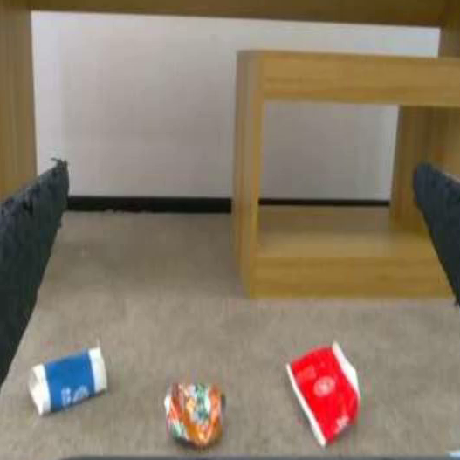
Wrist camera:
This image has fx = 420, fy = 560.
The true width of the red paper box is 10cm.
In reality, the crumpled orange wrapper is 9cm wide.
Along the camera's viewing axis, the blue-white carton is 70cm out.
